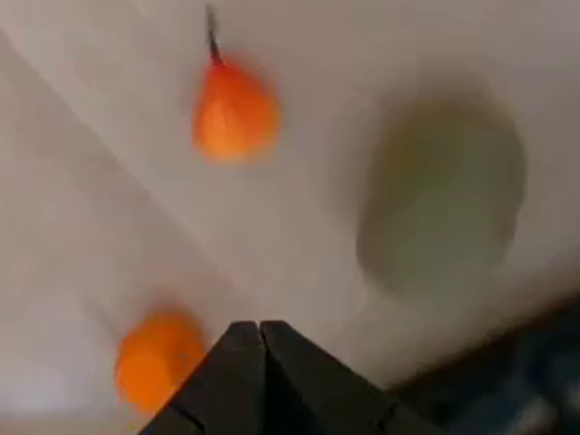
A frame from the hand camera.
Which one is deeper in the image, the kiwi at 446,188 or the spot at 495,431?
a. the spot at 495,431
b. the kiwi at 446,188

a

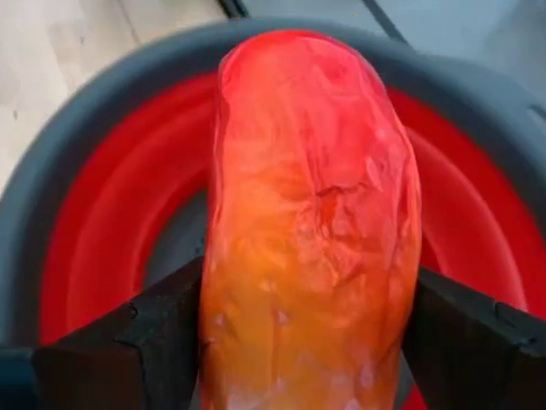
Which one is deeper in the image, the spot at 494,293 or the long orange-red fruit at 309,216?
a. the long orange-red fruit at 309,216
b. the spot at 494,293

b

